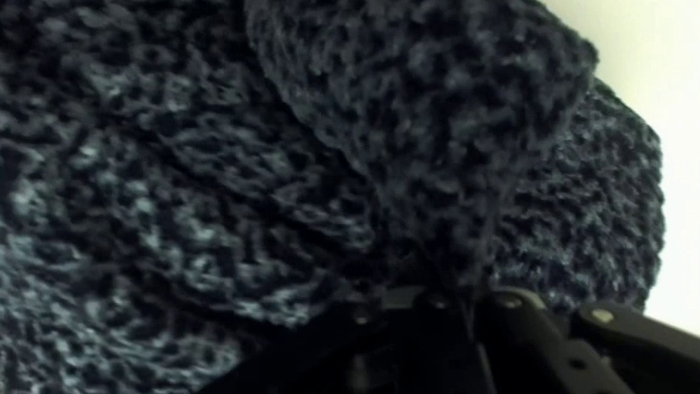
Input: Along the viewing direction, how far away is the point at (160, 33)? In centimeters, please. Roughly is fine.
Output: 23 cm
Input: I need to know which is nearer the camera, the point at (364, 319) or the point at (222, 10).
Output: the point at (364, 319)
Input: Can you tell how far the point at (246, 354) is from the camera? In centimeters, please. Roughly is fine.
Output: 23 cm
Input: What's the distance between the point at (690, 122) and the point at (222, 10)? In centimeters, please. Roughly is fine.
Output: 30 cm
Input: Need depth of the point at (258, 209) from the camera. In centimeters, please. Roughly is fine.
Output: 23 cm
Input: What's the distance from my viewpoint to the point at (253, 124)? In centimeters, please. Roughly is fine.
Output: 23 cm
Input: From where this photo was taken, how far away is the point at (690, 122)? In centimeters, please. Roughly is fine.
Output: 37 cm
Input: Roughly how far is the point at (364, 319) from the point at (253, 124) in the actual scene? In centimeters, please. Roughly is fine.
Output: 13 cm
